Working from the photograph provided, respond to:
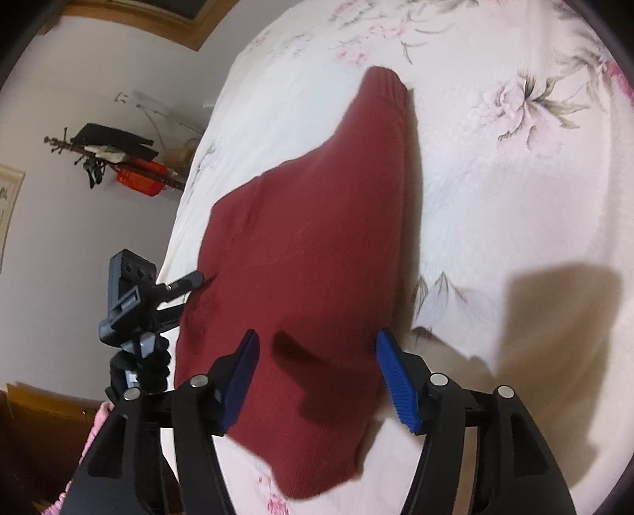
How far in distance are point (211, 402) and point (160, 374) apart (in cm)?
24.6

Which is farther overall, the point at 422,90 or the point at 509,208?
the point at 422,90

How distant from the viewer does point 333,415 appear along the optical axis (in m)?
0.121

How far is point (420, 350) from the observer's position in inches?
5.04

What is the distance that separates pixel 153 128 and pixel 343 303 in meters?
2.667

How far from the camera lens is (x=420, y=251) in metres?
0.151

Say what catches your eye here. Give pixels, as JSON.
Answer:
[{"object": "pink sleeve", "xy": [91, 432]}]

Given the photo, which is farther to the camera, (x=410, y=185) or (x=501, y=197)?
(x=410, y=185)

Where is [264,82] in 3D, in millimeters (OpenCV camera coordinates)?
(-136, -481, 477)

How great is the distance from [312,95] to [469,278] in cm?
36.2

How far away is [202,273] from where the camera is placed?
263 millimetres

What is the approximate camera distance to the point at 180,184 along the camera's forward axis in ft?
5.964

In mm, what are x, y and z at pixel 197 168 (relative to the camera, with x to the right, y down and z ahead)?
(-376, -318, 649)

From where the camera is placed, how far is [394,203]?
144 millimetres

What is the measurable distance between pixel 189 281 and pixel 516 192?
308 millimetres

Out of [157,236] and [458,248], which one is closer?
[458,248]

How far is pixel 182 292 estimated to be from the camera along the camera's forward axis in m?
0.239

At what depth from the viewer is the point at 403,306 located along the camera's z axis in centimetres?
14.7
